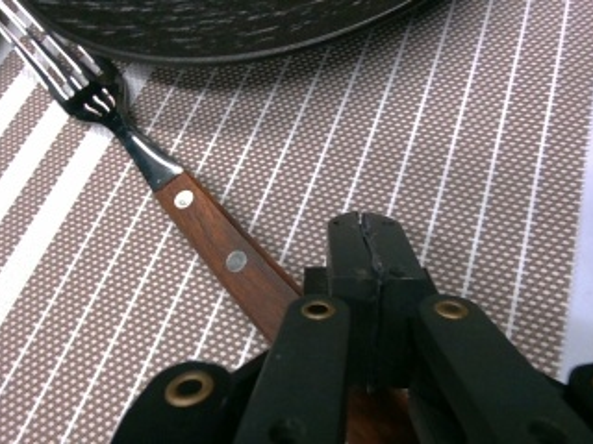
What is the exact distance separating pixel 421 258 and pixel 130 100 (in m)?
0.12

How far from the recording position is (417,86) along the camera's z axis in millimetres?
133

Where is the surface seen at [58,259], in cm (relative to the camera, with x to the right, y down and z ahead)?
(-7.5, 1.2, 13.3)

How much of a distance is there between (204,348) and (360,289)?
5.8 centimetres

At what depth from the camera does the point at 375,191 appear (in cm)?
12.1

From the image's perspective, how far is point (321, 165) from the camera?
0.420ft

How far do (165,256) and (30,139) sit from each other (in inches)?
3.02

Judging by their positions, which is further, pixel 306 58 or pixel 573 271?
pixel 306 58

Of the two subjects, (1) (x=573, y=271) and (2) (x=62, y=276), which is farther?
(2) (x=62, y=276)

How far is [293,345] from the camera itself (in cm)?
6.2

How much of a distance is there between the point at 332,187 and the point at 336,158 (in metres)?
0.01

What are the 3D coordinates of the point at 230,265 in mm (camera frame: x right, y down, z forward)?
(-17, 12, 110)

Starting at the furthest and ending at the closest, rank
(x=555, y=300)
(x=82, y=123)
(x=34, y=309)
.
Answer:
(x=82, y=123)
(x=34, y=309)
(x=555, y=300)

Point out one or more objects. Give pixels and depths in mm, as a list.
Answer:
- placemat (451, 119): 126 mm
- fork (164, 185): 128 mm

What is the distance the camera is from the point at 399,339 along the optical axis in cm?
7.4

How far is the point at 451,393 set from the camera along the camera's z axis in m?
0.06

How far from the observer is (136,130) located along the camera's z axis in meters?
0.14

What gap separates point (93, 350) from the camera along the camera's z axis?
0.392 feet
